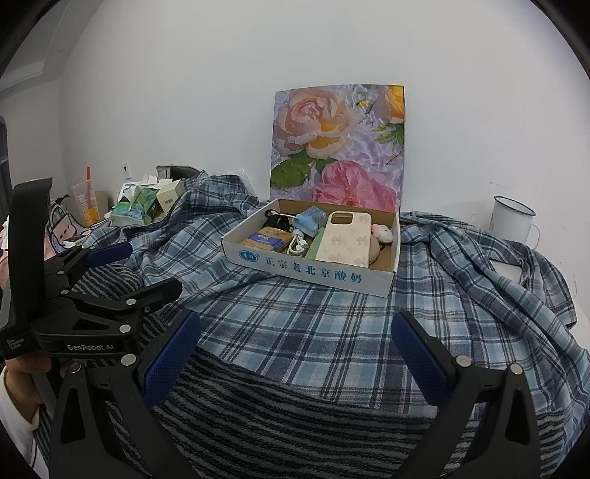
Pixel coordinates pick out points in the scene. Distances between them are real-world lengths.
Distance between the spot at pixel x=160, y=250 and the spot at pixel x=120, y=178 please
about 923 millimetres
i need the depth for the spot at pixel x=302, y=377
about 173 millimetres
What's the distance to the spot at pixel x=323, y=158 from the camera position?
about 456 millimetres
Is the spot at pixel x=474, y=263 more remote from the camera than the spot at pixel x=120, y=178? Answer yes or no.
no
